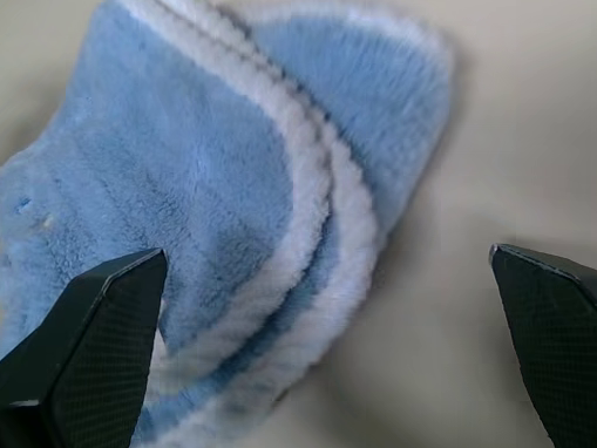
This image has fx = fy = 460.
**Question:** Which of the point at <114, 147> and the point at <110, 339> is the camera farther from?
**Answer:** The point at <114, 147>.

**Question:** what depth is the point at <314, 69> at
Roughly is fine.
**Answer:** 13 cm.

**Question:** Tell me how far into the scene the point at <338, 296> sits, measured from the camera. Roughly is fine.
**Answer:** 10 cm.

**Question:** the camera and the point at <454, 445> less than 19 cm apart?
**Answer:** Yes.

